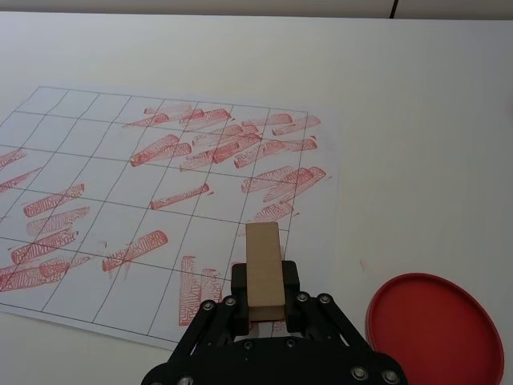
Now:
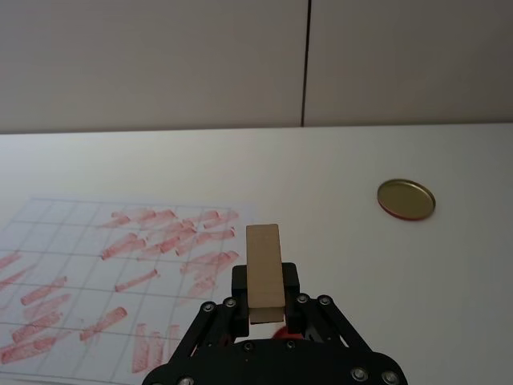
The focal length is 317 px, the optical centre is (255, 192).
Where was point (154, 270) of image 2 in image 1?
[204, 185]
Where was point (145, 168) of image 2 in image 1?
[188, 57]
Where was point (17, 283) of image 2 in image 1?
[19, 188]
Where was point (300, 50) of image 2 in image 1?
out of view
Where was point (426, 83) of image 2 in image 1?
out of view
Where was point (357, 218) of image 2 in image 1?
[495, 137]
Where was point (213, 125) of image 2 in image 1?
[276, 12]
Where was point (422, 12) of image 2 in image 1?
out of view
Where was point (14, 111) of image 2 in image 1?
out of view
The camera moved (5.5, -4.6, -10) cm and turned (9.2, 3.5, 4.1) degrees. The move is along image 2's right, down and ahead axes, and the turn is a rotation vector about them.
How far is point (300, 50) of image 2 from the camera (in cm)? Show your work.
In image 1: out of view, so can't triangulate
Depth ≈ 41.8 cm
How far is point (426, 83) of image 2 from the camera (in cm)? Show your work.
In image 1: out of view, so can't triangulate
Depth ≈ 44.5 cm
